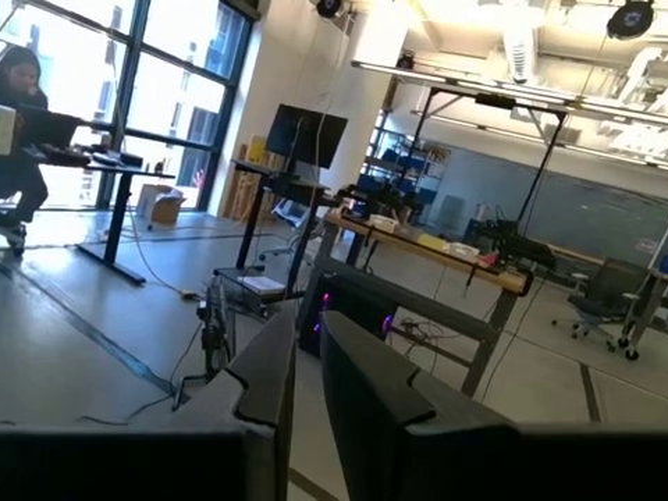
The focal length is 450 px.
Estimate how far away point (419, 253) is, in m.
2.727
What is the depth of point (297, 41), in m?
5.188
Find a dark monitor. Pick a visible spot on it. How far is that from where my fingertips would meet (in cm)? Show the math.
Where the fingertips would meet: at (314, 326), depth ≈ 10.9 cm
Dark monitor: at (294, 144), depth ≈ 313.1 cm
Ahead = object depth - fingertip depth = 313.1 - 10.9 = 302.2 cm
Right of the fingertips ≈ 15.6 cm
Down from the fingertips ≈ -75.3 cm
Straight-line distance = √(ahead² + right² + down²) = √(302.2² + 15.6² + (-75.3)²) = 311.8 cm
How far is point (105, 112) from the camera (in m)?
4.087
